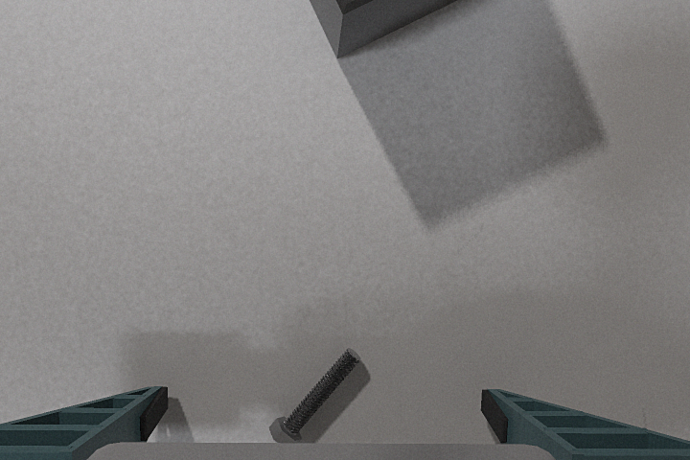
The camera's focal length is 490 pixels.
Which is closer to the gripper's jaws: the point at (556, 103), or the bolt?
the bolt
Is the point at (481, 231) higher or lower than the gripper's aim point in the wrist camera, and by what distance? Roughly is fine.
4 centimetres up
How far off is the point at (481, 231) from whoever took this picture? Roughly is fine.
13 centimetres
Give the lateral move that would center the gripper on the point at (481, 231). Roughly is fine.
4 centimetres right
